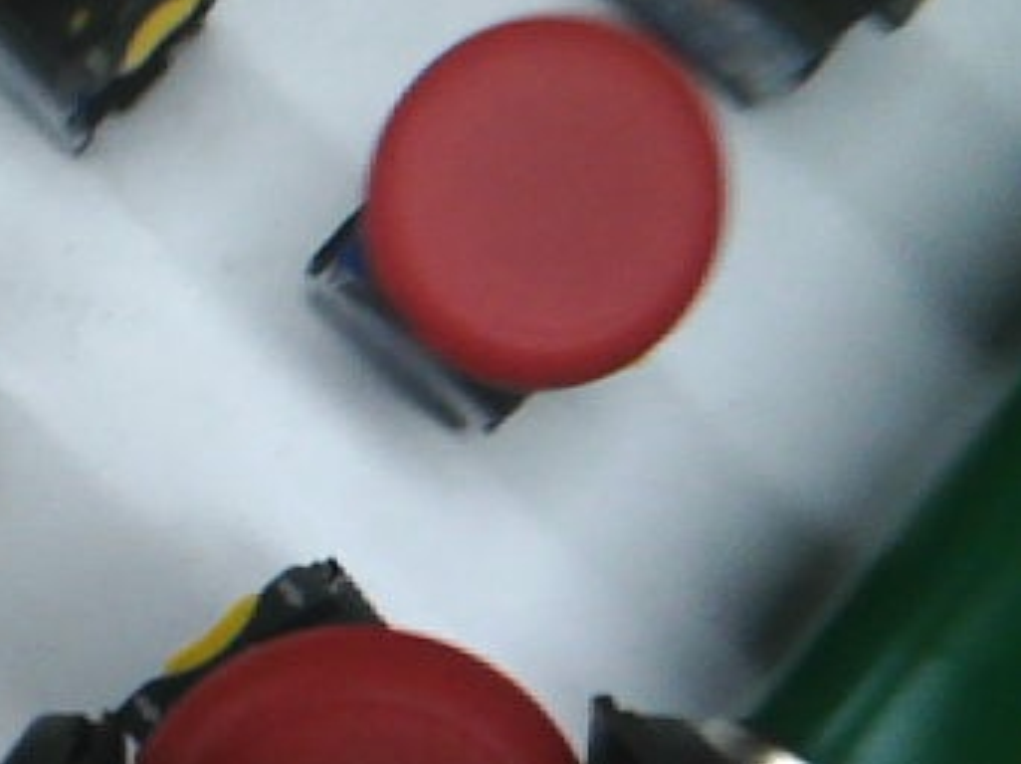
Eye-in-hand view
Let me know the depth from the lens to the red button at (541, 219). 153 mm
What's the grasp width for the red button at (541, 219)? 39 mm
